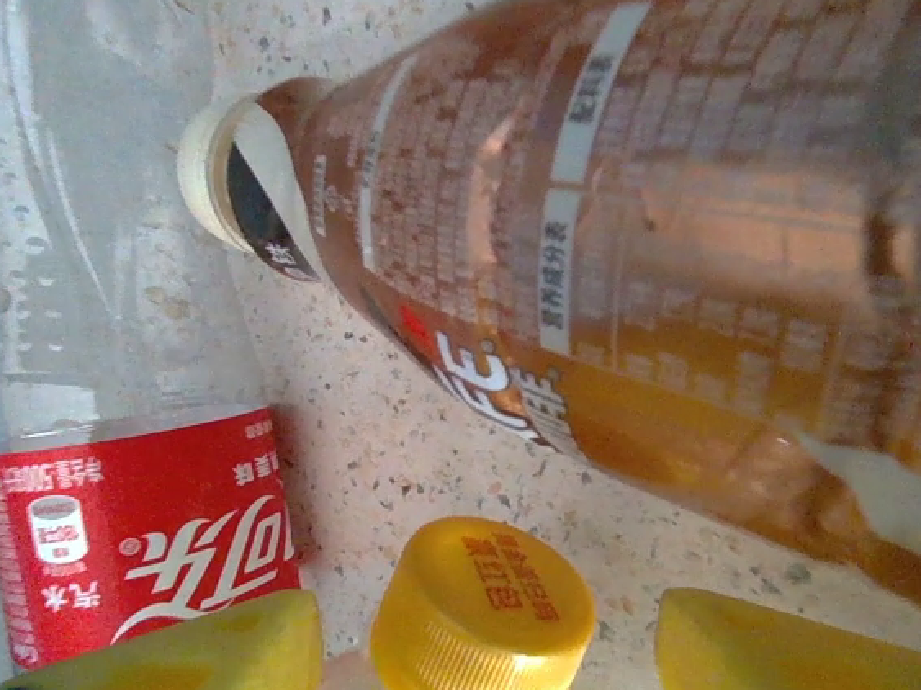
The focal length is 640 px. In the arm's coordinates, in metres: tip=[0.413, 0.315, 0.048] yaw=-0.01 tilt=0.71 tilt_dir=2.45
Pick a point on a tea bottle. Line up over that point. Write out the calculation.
Tea bottle: pixel (640, 264)
Spot straight below the gripper: (488, 621)
Gap right in the picture: about 0.033 m
Gap up in the picture: about 0.045 m
Picture right, in the arm's axes = (cos(yaw), sin(yaw)) = (cos(-0.01), sin(-0.01)) = (1.000, -0.010)
Picture up, in the arm's axes = (-sin(yaw), cos(yaw)) = (0.010, 1.000)
Move = gap right * picture right + gap up * picture up = 0.033 * (1.000, -0.010) + 0.045 * (0.010, 1.000) = (0.033, 0.045) m
Target = tip + move = (0.413, 0.315) + (0.033, 0.045) = (0.446, 0.360) m
Distance to move = sqrt(0.033^2 + 0.045^2) = 0.056 m
Lined up before the move (within 0.02 m)? 0.056 >= 0.02, so no
